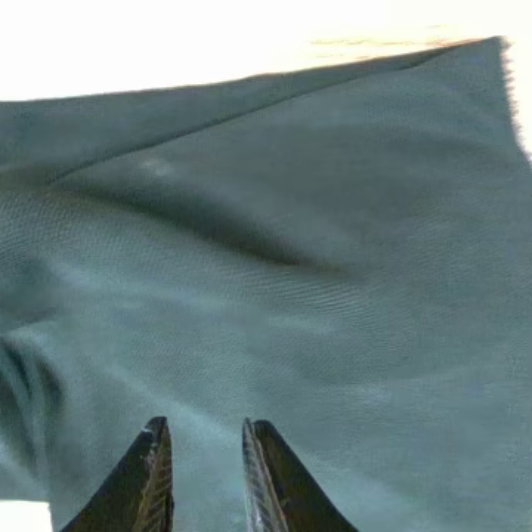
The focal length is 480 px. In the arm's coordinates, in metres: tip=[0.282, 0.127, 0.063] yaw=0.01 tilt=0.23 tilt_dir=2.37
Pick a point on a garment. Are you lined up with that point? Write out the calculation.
Garment: at (219, 253)
Where the gripper would land: (251, 313)
Error right in the image ≈ -0.011 m
Error up in the image ≈ 0.020 m
Image right, in the arm's axes = (cos(yaw), sin(yaw)) = (cos(0.01), sin(0.01)) = (1.000, 0.010)
Image up, in the arm's axes = (-sin(yaw), cos(yaw)) = (-0.010, 1.000)
Move = error right * image right + error up * image up = -0.011 * (1.000, 0.010) + 0.020 * (-0.010, 1.000) = (-0.011, 0.020) m
New position = tip + move = (0.282, 0.127) + (-0.011, 0.020) = (0.271, 0.147) m
Distance to move = sqrt((-0.011)^2 + 0.020^2) = 0.023 m
Lined up (within 0.02 m)? 0.023 >= 0.02, so no
